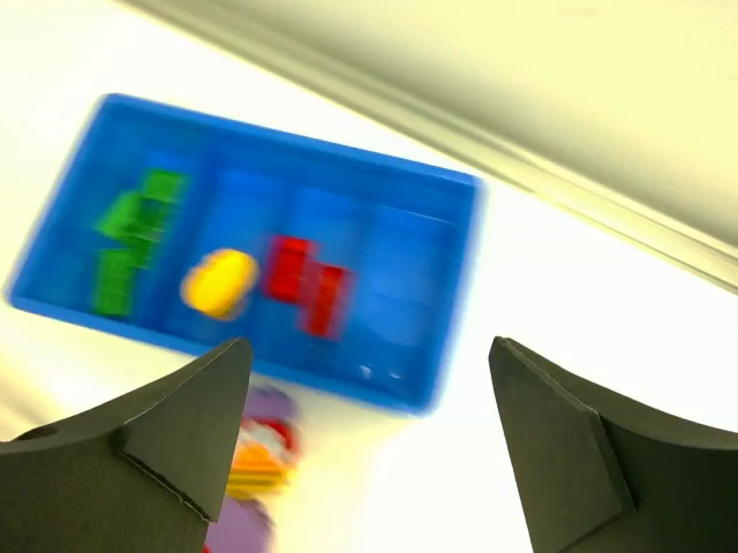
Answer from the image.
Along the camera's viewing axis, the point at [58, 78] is 495 mm out.
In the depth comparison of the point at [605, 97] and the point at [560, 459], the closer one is the point at [560, 459].
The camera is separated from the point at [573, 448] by 88 mm.
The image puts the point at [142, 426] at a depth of 80 mm.
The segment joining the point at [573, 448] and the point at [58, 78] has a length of 621 mm.
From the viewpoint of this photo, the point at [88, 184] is 400 mm away.
